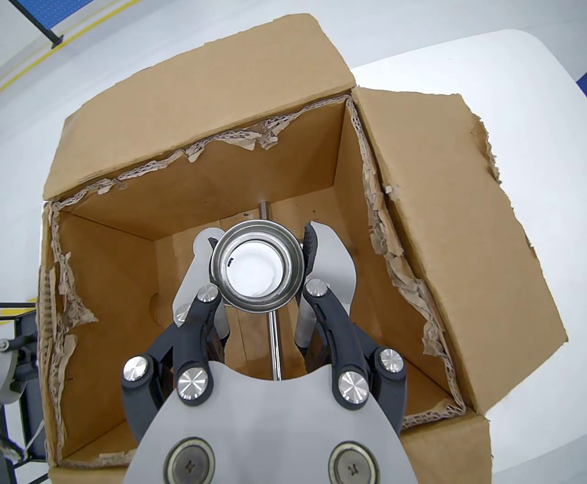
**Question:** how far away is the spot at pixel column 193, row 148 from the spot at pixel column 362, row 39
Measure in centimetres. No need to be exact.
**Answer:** about 161 cm

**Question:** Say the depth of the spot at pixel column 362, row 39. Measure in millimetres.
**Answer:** about 1224 mm

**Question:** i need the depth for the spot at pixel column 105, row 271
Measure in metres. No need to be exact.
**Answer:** about 0.25 m

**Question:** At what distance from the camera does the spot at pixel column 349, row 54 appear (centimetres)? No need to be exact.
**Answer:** about 121 cm

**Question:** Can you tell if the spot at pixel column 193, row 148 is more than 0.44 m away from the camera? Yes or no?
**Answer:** no

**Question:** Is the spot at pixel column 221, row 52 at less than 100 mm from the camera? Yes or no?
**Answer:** no

